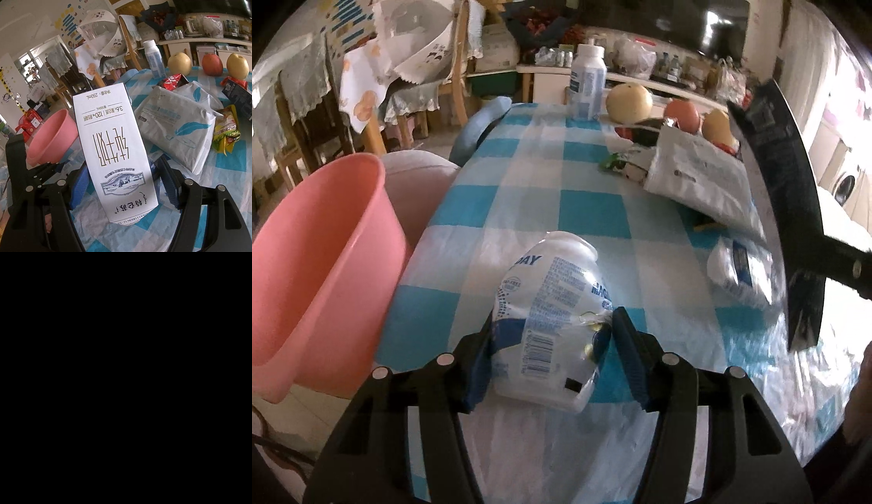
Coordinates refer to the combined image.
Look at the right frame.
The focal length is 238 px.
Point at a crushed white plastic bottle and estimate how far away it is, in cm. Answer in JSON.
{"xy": [550, 322], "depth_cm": 9.5}
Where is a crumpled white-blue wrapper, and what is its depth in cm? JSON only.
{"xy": [740, 271], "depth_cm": 13.3}
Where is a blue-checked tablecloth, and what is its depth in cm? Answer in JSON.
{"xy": [593, 209], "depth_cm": 19.2}
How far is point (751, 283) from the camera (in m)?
0.126
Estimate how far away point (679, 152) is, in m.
0.172
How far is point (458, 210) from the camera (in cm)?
18.3
